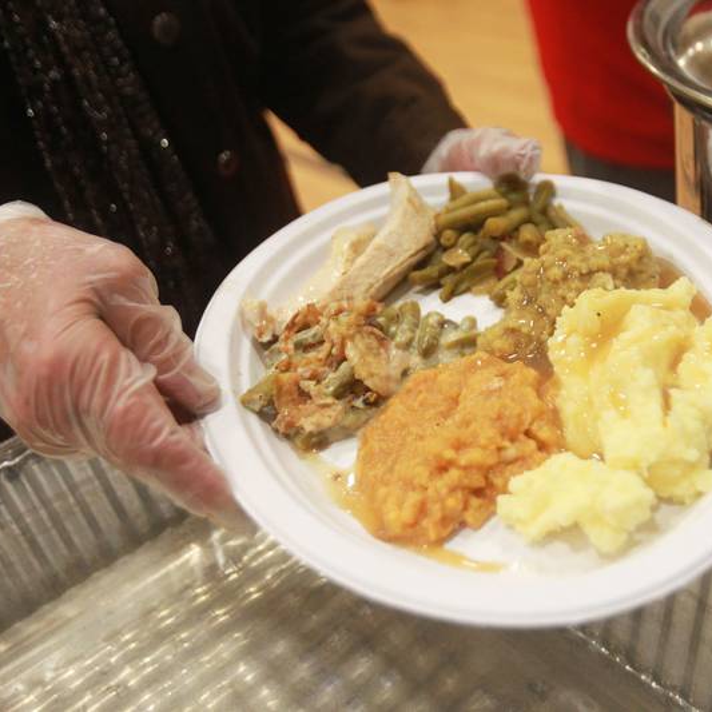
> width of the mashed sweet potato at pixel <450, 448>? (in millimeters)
approximately 64 mm
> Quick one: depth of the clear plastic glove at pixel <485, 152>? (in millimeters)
approximately 610 mm
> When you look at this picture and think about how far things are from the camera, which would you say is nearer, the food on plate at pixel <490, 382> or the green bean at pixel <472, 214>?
the food on plate
